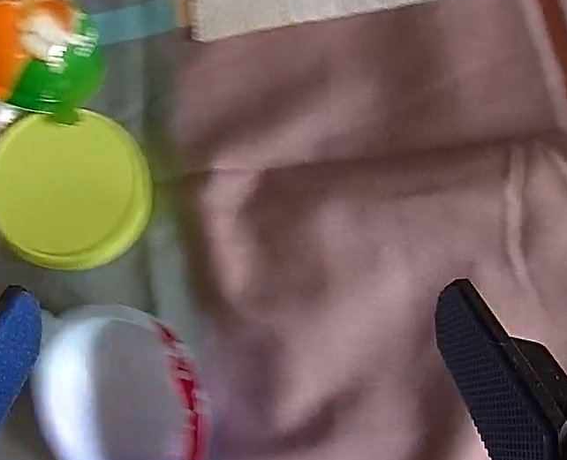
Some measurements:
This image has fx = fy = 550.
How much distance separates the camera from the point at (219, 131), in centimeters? 18 cm.
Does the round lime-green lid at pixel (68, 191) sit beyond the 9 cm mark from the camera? Yep.
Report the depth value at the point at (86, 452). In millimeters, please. 158 mm.
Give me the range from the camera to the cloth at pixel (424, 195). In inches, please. 7 in.
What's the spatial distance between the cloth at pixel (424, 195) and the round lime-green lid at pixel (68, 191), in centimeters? 11 cm.
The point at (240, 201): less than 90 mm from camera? Nope.
